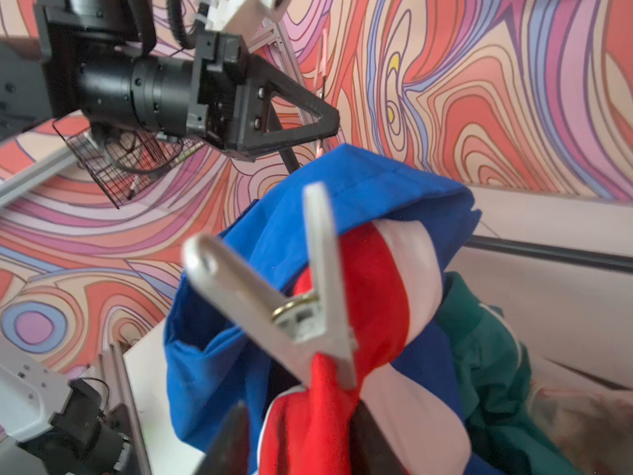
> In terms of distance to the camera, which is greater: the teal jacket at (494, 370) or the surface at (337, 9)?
the surface at (337, 9)
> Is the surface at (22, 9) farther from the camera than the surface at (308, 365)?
yes
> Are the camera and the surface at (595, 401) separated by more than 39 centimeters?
no
